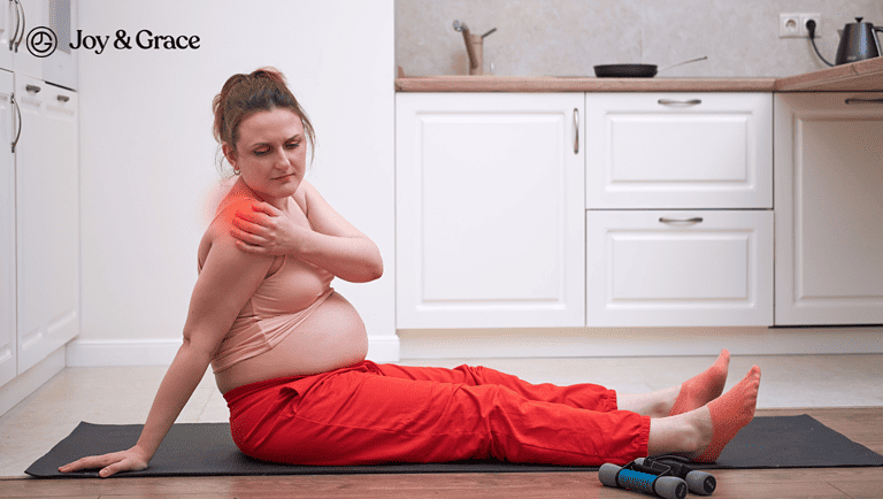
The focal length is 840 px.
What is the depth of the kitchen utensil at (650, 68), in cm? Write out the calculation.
Edge pixels: (593, 68), (706, 59)
Actual size ~ 38.4 cm
Size in pixels = sqrt((706 - 593)**2 + (68 - 59)**2) = 113 px
Depth = focal length * actual size / size in pixels = 840 * 38.4 / 113 = 285.5 cm
